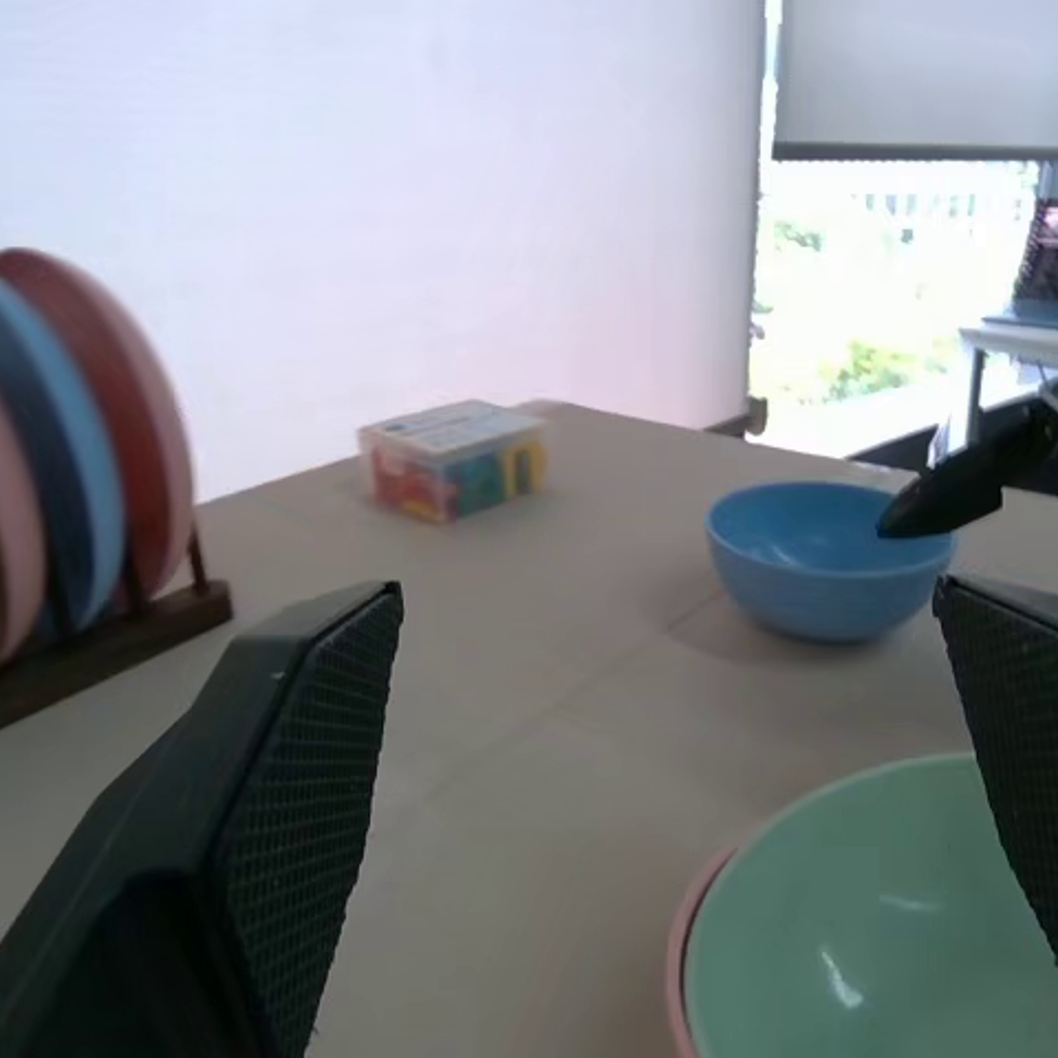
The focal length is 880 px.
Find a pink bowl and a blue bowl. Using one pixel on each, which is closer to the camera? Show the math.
Pink bowl: pixel (713, 869), depth ≈ 25.1 cm
Blue bowl: pixel (770, 571), depth ≈ 44.2 cm
Comparison: 25.1 < 44.2
Answer: pink bowl
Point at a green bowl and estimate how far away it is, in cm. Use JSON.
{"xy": [821, 935], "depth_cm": 24.8}
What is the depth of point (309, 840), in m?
0.072
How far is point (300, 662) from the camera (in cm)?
7.4
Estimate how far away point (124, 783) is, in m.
0.063
